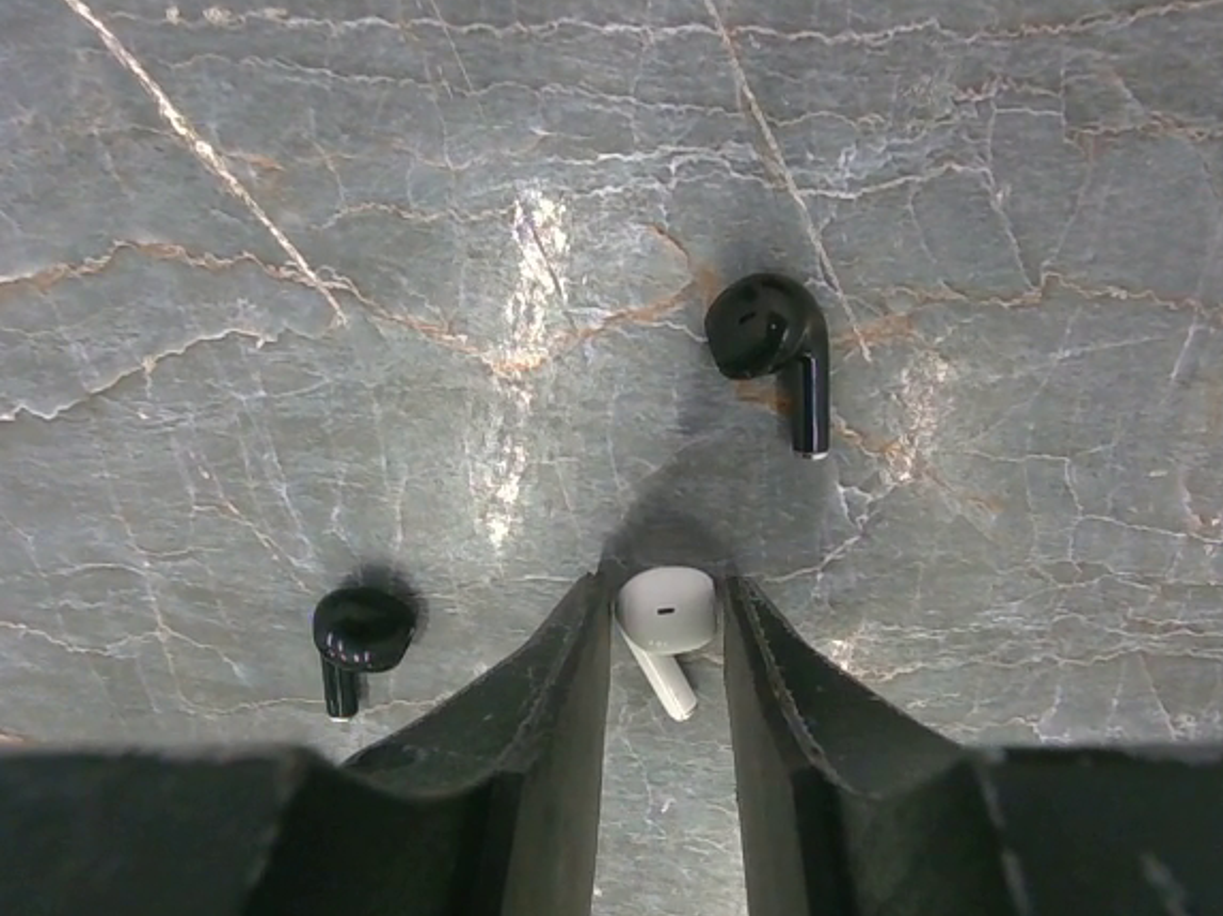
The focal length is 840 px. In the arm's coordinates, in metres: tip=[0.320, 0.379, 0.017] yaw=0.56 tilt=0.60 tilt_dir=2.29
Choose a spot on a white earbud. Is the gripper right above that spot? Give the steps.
White earbud: at (666, 605)
Going straight down, the gripper lands at: (668, 596)
Error right in the picture ≈ 0.000 m
Error up in the picture ≈ 0.000 m
Picture right, in the arm's axes = (cos(yaw), sin(yaw)) = (cos(0.56), sin(0.56)) = (0.847, 0.531)
Picture up, in the arm's axes = (-sin(yaw), cos(yaw)) = (-0.531, 0.847)
Move = error right · picture right + error up · picture up = 0.000 · (0.847, 0.531) + 0.000 · (-0.531, 0.847) = (0.000, 0.000) m
Target = tip + move = (0.320, 0.379) + (0.000, 0.000) = (0.320, 0.379) m
Length of the move = √(0.000² + 0.000²) = 0.000 m
Lined up (within 0.02 m)? 0.000 < 0.02, so yes
